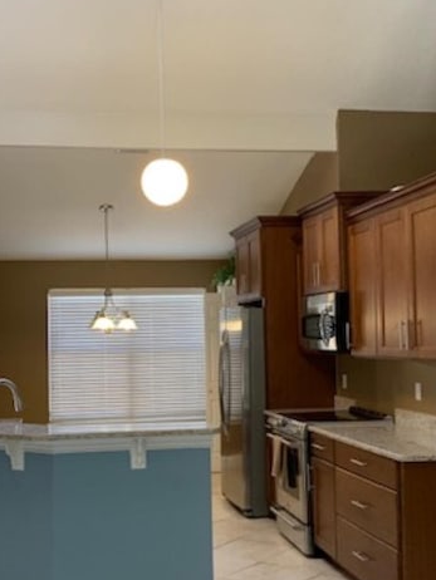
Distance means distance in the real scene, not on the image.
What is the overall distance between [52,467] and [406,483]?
1.70 metres

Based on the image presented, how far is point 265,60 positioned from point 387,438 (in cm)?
272

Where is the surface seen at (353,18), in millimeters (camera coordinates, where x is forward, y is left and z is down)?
(5028, -875, -1762)

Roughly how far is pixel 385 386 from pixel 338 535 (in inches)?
50.1

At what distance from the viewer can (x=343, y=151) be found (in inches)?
231

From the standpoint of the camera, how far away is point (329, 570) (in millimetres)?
4622

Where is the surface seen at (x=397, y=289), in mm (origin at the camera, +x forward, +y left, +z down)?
(4453, -1043, 0)

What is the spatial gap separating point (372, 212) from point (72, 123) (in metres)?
2.34

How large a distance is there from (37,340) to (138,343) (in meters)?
1.15

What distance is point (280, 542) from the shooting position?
17.3ft

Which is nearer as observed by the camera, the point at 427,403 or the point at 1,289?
the point at 427,403

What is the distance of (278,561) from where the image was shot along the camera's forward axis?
4.80 m

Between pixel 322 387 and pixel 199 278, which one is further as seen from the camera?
pixel 199 278

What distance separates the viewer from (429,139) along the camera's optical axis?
585cm

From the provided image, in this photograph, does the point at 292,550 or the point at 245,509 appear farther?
the point at 245,509

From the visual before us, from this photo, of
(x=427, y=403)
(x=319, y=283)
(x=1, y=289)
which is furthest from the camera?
(x=1, y=289)

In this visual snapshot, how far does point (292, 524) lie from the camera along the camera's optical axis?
5161 mm

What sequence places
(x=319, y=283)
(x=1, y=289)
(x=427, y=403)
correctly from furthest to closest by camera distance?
1. (x=1, y=289)
2. (x=319, y=283)
3. (x=427, y=403)

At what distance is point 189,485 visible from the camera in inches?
140

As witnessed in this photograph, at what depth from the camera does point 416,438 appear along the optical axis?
183 inches

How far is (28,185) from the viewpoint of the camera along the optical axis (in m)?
6.68

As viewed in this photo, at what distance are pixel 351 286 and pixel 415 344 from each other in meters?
1.08

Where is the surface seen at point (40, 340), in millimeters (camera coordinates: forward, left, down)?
(8306, 1984, 571)
